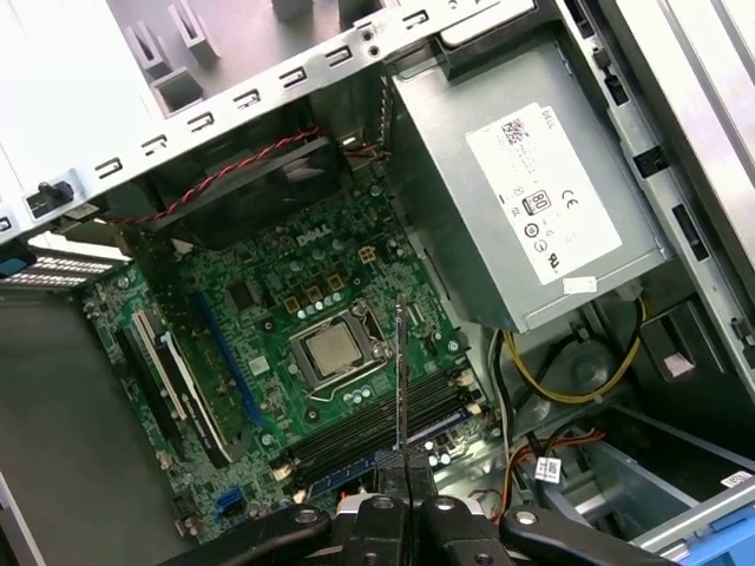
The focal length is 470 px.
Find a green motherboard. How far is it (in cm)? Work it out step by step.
Location: (250, 350)
Edge pixels: (136, 410), (431, 282)
Size in the image = √((431 − 136)² + (410 − 282)²) = 322 px
Actual size ≈ 24.3 cm
Depth = focal length × actual size ÷ size in the image = 470 × 24.3 ÷ 322 = 35.5 cm
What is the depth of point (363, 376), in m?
0.351
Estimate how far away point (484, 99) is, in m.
0.217
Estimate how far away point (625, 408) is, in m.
0.343
